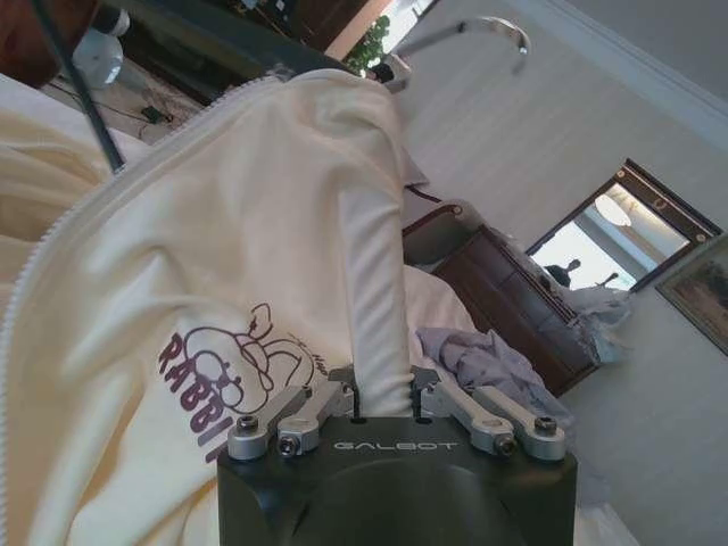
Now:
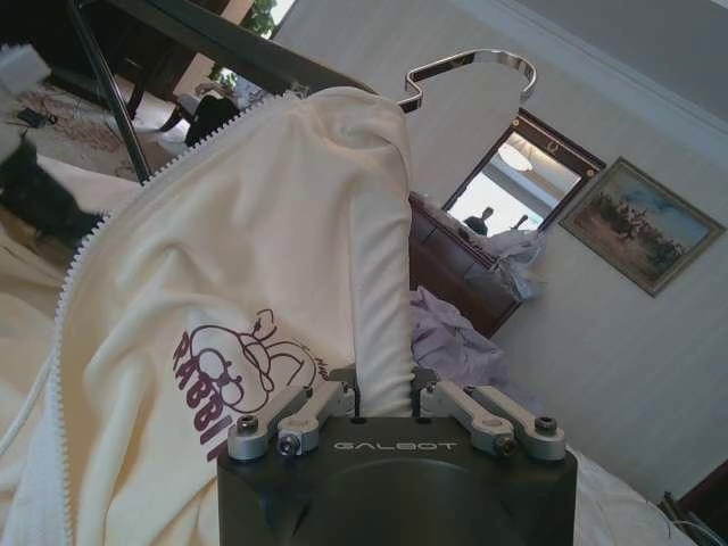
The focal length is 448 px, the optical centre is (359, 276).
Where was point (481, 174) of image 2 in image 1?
[572, 224]
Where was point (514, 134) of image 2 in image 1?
[616, 186]
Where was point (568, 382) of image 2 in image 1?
[642, 465]
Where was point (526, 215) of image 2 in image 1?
[616, 273]
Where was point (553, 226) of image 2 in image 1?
[648, 290]
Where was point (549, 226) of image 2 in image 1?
[643, 290]
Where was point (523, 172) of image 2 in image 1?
[620, 227]
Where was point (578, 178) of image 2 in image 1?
[685, 241]
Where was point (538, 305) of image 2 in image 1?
[619, 372]
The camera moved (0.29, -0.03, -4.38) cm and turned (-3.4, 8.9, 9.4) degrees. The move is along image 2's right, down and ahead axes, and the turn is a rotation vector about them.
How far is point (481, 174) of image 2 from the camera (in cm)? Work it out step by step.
Same point in image 1: (572, 224)
Lens distortion: small
Without the rotation = (572, 224) rotated by (3.4, -8.9, -9.4) degrees = (481, 174)
Shift in x = 481 - 481 = 0 px, too small to triangulate
Depth ≈ 340.1 cm
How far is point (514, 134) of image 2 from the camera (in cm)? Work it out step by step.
Same point in image 1: (616, 186)
Lens distortion: small
Without the rotation = (616, 186) rotated by (3.4, -8.9, -9.4) degrees = (515, 132)
Shift in y = 132 - 134 = -2 px, too small to triangulate
Depth ≈ 332.3 cm
